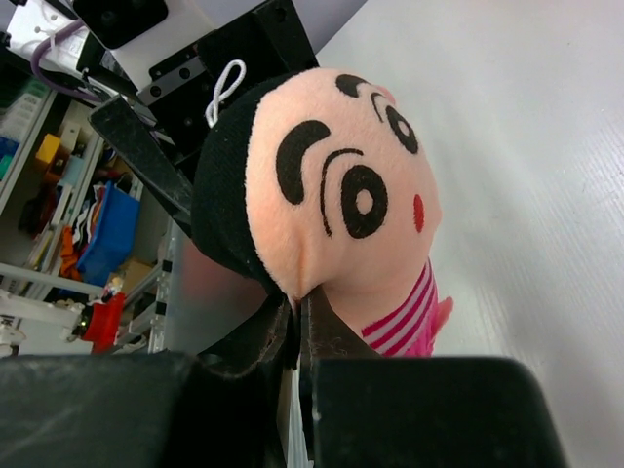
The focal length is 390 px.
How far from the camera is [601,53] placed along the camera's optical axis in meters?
0.34

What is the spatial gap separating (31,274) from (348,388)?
2.19 metres

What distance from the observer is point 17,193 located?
2.12 m

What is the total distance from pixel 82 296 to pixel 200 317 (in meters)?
1.56

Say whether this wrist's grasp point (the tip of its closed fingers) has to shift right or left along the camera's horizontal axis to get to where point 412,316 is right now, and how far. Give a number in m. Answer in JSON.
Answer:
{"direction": "right", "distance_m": 0.051}

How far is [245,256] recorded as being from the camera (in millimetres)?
120

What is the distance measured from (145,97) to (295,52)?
0.09 metres

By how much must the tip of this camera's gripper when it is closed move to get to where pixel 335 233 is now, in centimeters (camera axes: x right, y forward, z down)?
(1.2, -2.7, -2.0)

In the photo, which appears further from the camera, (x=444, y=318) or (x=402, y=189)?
(x=444, y=318)

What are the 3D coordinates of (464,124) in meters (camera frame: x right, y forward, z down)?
(0.170, 0.433, -0.127)

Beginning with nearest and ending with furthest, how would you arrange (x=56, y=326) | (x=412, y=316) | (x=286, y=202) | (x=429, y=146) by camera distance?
(x=286, y=202) → (x=412, y=316) → (x=429, y=146) → (x=56, y=326)

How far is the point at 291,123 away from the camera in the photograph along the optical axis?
121mm

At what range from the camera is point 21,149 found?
81.99 inches

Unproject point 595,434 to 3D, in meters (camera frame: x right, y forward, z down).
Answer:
(0.193, 0.263, 0.136)

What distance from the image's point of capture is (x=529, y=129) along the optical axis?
371 mm

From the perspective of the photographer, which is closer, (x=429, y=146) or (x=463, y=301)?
(x=463, y=301)

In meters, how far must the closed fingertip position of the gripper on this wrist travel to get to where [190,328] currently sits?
0.70

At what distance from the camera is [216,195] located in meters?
0.12

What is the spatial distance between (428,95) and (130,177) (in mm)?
2375

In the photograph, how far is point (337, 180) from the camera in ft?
0.40

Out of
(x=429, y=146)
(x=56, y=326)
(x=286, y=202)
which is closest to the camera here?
(x=286, y=202)

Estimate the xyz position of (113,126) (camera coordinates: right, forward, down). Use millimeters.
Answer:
(-108, 207, -60)

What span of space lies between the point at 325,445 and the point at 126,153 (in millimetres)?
218

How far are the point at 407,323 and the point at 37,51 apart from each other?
18.22 inches

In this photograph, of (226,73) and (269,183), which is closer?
(269,183)

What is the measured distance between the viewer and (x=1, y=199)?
193.2cm

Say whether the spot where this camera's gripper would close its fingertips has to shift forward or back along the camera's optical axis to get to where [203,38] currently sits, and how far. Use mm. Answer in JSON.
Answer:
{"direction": "forward", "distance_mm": 67}
